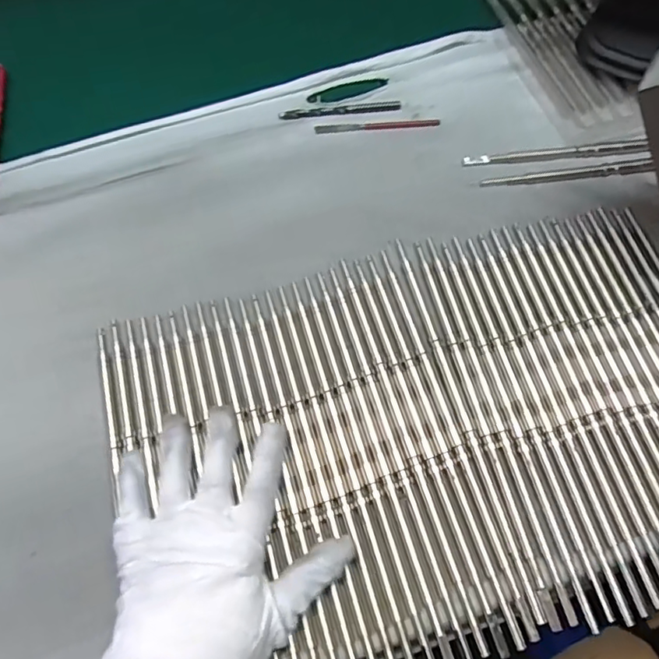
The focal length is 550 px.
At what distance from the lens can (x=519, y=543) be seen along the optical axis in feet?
1.063

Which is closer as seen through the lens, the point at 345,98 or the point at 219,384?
the point at 219,384

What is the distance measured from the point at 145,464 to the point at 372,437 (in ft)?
0.471

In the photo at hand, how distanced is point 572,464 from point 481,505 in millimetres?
65

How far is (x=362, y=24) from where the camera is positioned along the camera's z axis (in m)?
0.550

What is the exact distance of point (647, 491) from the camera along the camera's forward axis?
337mm

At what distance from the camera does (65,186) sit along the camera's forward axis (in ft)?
1.460

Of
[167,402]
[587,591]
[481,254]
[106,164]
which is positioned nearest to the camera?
[587,591]

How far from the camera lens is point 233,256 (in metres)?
0.417

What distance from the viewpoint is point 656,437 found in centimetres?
35.1

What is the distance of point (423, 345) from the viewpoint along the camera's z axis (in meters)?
0.381

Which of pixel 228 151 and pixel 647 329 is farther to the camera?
pixel 228 151

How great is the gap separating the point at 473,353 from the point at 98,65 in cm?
46.1

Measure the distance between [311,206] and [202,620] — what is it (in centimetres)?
30.0

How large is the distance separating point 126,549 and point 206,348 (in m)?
0.136

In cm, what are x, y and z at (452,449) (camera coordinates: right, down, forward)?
(7.8, 7.6, 34.7)

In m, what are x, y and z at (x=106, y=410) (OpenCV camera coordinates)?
(-0.146, 0.053, 0.358)

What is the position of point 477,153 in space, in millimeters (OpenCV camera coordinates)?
(125, -148, 459)

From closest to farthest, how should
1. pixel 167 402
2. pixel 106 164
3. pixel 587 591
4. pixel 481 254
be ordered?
pixel 587 591, pixel 167 402, pixel 481 254, pixel 106 164

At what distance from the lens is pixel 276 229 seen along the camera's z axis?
42.9cm

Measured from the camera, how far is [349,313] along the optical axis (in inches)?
15.40

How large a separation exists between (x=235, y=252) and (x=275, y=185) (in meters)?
0.071

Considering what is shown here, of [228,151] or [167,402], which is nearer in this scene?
[167,402]
